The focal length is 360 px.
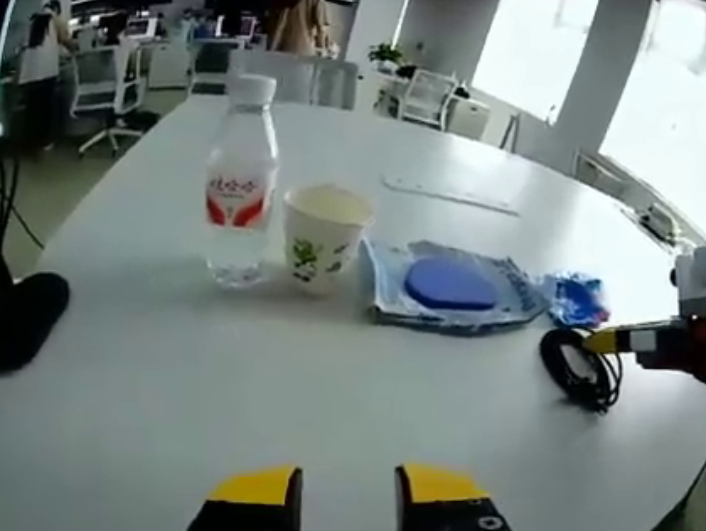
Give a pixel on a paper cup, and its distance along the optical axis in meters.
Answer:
(326,235), 0.271 meters

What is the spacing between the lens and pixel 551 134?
9.200ft

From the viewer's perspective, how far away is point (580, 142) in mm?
2549

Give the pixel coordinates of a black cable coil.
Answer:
(582, 366)

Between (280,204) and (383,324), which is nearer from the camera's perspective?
(383,324)

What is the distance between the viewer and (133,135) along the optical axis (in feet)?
7.980

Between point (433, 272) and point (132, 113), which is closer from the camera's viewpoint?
point (433, 272)

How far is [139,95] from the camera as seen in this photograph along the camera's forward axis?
2.298 meters

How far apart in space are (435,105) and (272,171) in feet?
11.128

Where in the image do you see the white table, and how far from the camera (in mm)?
(221,417), 199 mm

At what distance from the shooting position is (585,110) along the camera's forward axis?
96.42 inches

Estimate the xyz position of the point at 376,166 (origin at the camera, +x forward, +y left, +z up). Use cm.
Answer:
(64.1, -4.3, 18.4)

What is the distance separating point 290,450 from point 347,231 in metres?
0.162

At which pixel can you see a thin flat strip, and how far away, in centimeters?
(449, 193), 61.5 centimeters

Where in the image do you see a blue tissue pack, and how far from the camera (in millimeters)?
[578, 299], 407 millimeters

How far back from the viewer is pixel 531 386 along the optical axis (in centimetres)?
28.1

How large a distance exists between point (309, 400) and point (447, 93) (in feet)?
11.474

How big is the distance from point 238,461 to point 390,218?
364mm

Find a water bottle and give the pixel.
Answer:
(241, 181)

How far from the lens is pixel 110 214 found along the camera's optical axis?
34.7cm

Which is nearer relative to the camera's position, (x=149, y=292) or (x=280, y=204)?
(x=149, y=292)

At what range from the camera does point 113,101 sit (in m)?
1.993

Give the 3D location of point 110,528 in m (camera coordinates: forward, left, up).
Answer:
(0.118, 0.134, -0.136)
